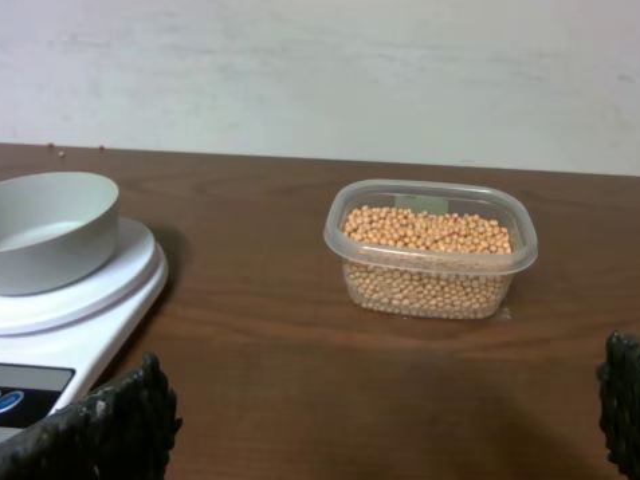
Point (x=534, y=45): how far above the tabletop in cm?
15.9 cm
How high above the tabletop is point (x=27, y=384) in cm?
2.1 cm
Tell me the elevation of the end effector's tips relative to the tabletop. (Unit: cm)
16.3 cm
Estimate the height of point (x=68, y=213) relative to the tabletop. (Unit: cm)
5.6 cm
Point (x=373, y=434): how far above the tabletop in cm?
0.0 cm
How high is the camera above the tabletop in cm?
24.3 cm
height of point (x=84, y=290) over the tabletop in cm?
3.9 cm
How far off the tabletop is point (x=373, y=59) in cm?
13.5 cm
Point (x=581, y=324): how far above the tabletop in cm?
0.0 cm
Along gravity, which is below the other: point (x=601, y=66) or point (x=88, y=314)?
Point (x=88, y=314)
